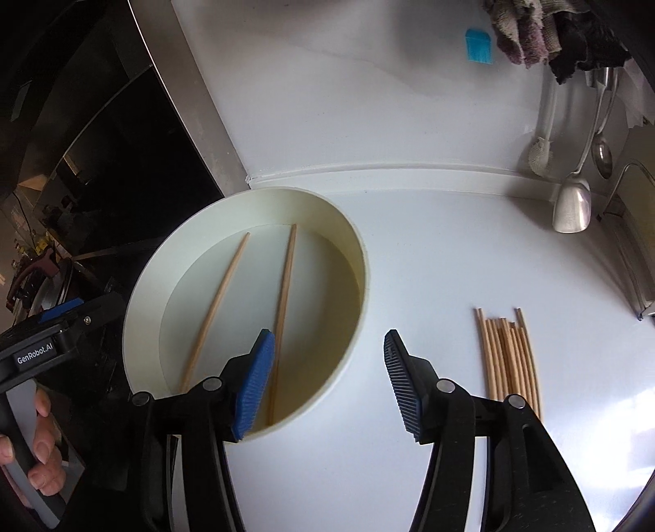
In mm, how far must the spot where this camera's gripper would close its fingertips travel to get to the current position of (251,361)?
49

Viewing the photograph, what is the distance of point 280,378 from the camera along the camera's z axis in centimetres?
21.6

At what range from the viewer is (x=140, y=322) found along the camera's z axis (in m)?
0.244

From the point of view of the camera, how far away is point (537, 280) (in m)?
0.235

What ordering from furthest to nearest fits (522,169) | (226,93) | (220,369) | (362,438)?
(522,169)
(226,93)
(220,369)
(362,438)

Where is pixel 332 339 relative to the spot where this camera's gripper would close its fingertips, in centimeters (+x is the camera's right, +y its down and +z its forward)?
(0.3, 1.9, 10.0)

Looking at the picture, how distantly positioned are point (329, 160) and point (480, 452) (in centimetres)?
41.2

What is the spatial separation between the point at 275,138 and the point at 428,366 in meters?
0.355

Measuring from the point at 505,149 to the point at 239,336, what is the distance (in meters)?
0.435

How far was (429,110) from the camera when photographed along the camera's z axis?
0.832ft

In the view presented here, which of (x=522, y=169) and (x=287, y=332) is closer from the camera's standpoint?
(x=287, y=332)

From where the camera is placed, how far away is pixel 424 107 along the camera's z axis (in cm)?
25.3

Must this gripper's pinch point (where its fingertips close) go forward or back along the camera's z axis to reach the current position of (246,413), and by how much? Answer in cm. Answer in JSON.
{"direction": "back", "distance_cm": 5.6}

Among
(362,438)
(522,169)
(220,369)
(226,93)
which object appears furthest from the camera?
(522,169)

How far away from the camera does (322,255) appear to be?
0.284 metres

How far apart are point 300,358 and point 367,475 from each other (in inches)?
5.10

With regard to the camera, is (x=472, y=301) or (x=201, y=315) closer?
(x=472, y=301)

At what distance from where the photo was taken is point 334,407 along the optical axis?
0.709ft

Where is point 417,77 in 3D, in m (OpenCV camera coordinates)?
(0.109, -0.244, 0.219)

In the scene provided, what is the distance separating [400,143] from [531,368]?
32.4 cm

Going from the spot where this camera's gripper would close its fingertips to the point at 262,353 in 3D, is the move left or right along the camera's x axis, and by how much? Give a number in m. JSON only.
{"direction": "left", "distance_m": 0.029}

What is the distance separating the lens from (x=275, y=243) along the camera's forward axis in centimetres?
30.9

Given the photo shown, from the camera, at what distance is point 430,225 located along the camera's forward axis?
1.020ft

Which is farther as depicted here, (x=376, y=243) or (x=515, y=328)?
(x=376, y=243)

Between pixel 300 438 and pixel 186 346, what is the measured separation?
164 mm

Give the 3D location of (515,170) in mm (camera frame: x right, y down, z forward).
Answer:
(295, -170, 288)

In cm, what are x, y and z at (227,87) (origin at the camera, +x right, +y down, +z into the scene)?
(-13.7, -26.1, 25.0)
